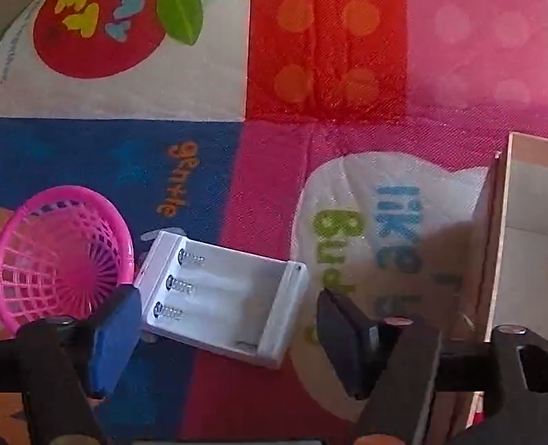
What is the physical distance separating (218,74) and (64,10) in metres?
0.133

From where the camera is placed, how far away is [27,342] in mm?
84

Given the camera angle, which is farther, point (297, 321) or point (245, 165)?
point (245, 165)

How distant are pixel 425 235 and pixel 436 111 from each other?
87mm

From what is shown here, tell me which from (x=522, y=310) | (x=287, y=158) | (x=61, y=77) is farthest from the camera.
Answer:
(x=61, y=77)

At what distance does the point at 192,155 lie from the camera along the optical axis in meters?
0.299

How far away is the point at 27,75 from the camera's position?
0.324 meters

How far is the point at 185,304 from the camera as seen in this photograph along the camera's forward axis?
236 mm

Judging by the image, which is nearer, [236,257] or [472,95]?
[236,257]

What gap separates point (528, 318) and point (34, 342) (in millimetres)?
217

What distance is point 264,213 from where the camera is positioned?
273mm

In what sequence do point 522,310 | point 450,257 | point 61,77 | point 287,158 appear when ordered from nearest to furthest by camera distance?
point 522,310
point 450,257
point 287,158
point 61,77

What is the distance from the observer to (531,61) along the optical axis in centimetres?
28.9

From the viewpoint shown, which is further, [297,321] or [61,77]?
[61,77]

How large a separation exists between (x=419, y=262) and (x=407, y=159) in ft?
0.212

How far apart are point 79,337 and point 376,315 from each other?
0.537ft

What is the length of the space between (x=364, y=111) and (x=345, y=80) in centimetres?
2.2

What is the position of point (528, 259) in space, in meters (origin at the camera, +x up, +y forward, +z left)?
(-0.021, 0.237, -0.128)

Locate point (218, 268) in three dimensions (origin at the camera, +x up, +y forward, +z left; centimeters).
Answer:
(-2.2, 24.2, 2.6)

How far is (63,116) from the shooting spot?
321 millimetres

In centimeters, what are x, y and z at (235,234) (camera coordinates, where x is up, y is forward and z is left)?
(-0.6, 26.7, 2.0)

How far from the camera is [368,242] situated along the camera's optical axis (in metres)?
0.258

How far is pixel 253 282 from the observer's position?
0.237 meters
